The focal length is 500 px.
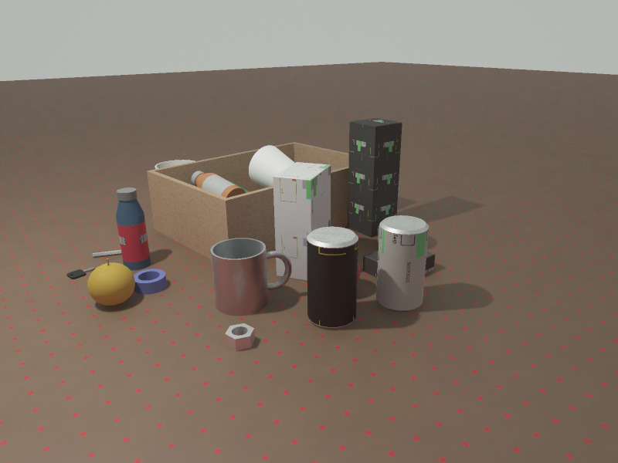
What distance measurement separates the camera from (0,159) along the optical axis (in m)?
1.587

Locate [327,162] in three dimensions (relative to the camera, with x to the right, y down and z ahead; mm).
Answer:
(41, -155, 1127)

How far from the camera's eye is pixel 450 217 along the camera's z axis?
1052 millimetres

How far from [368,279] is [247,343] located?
0.251m

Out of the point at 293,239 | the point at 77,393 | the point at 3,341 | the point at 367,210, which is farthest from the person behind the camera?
the point at 367,210

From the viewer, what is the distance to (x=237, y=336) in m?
0.617

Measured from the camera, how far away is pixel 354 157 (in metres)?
0.941

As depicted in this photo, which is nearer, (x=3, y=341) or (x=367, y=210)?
(x=3, y=341)

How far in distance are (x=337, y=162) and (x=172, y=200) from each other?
37.6 centimetres

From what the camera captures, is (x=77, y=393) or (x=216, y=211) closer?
(x=77, y=393)

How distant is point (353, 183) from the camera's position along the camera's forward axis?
0.959 meters

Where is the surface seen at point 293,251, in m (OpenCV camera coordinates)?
(-0.023, 0.031, 0.779)

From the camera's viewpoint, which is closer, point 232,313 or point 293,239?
point 232,313

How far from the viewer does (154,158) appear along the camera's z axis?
157.9 cm

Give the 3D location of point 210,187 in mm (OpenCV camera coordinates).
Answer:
(-179, -79, 915)

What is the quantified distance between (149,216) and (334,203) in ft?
1.331

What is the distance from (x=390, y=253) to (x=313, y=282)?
0.369 ft

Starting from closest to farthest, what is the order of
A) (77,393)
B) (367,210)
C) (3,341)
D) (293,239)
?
1. (77,393)
2. (3,341)
3. (293,239)
4. (367,210)

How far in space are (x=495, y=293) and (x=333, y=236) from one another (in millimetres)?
283

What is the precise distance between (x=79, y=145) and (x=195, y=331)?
1.372 meters

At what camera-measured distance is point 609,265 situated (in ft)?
2.728

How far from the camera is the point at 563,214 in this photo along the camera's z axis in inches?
42.06

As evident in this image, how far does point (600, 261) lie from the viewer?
84.9cm
